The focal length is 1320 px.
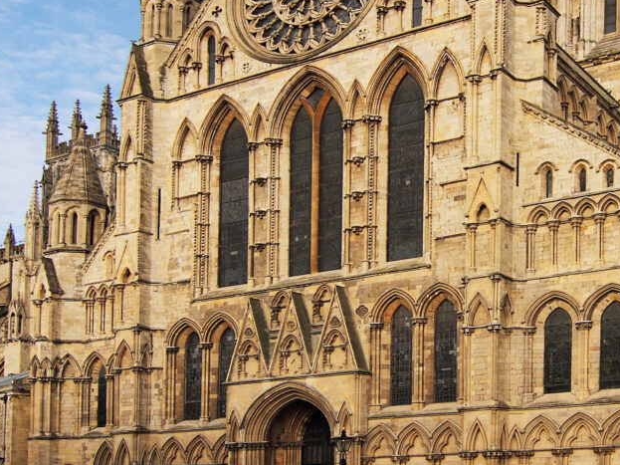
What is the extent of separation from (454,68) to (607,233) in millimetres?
6534

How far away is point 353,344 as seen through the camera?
3595 cm

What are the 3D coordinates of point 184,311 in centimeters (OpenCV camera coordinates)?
(-371, 233, 4089)

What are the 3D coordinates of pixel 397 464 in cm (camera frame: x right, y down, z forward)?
(229, 600, 3483)

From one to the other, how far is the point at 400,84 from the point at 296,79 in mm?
3525

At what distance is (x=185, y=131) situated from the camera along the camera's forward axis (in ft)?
138

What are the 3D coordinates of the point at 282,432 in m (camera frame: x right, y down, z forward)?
(-0.74, 5.60, 38.13)

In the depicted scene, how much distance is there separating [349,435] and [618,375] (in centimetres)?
751

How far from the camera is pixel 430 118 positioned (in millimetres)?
35902

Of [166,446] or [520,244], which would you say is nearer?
[520,244]

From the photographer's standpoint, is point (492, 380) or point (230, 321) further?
point (230, 321)

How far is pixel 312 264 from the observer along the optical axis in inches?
1516

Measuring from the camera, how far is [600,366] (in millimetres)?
32191

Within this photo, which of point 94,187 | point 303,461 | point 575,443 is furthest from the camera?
point 94,187

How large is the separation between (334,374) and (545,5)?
452 inches

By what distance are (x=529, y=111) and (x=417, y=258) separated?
5.04 m

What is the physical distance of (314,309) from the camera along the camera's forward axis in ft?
123

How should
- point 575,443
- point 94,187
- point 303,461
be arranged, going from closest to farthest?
1. point 575,443
2. point 303,461
3. point 94,187

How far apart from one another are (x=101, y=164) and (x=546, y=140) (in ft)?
152

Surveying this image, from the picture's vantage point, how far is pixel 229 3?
41.8 meters

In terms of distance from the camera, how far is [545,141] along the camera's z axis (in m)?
34.1

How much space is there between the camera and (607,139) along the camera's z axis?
37.5 metres
